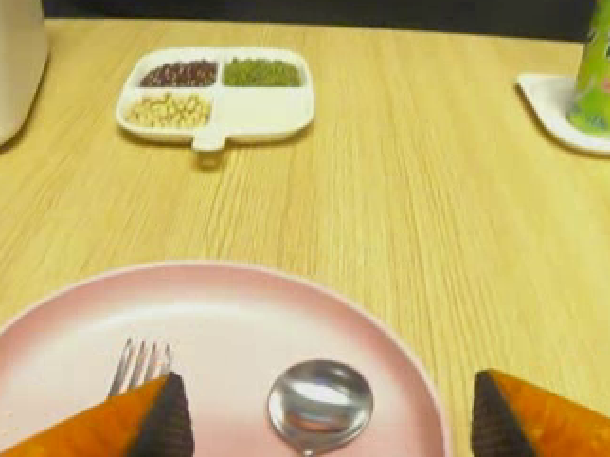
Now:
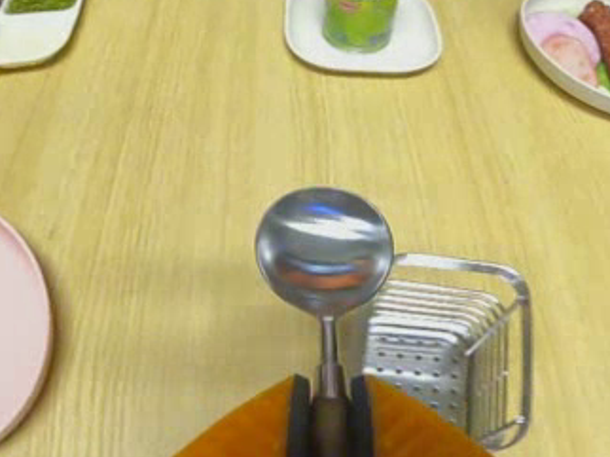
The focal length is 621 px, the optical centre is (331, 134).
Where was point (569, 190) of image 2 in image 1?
out of view
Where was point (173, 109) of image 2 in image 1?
[457, 185]
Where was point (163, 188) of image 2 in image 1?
[484, 261]
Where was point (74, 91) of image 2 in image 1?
[334, 169]
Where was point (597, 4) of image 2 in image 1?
out of view
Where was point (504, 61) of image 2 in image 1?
out of view
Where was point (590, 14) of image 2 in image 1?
out of view
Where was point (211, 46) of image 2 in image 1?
[466, 129]
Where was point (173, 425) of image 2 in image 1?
out of view
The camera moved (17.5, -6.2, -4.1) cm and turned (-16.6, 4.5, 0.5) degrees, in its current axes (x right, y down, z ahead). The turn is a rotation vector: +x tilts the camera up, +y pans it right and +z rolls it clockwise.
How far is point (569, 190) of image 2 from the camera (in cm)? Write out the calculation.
In image 1: out of view, so can't triangulate
Estimated depth ≈ 42.8 cm
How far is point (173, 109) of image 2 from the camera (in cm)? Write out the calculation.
In image 1: (457, 185)
Lens distortion: too large to triangulate
Estimated depth ≈ 46.5 cm
